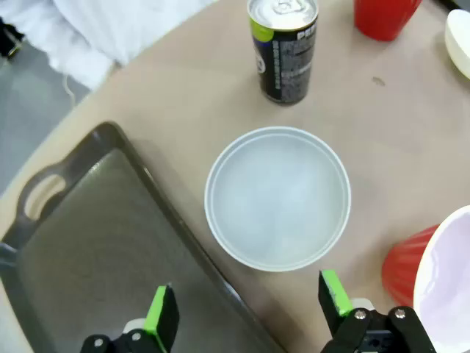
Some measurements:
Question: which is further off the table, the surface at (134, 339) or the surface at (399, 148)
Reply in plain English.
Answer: It's the surface at (134, 339).

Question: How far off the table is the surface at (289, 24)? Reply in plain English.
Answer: It's 11.1 cm up.

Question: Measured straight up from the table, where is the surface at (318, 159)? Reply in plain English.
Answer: Its height is 3.5 cm.

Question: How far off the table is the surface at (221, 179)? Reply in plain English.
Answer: Its height is 4.1 cm.

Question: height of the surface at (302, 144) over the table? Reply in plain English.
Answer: It's 3.9 cm up.

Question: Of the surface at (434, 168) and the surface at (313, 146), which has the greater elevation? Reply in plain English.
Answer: The surface at (313, 146) is higher.

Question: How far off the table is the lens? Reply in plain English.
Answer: The camera is at 24.4 cm.

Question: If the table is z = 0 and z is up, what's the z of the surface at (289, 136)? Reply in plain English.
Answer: It's 4.3 cm up.

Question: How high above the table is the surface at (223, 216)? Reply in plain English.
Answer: Its height is 3.4 cm.

